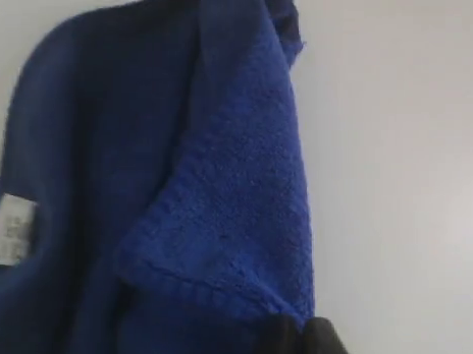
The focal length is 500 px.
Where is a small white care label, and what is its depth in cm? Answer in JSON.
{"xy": [7, 239], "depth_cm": 22.5}
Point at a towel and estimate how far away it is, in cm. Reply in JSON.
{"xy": [109, 160], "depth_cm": 23.6}
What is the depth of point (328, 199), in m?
0.277
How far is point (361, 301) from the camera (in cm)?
27.5
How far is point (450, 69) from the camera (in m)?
0.307
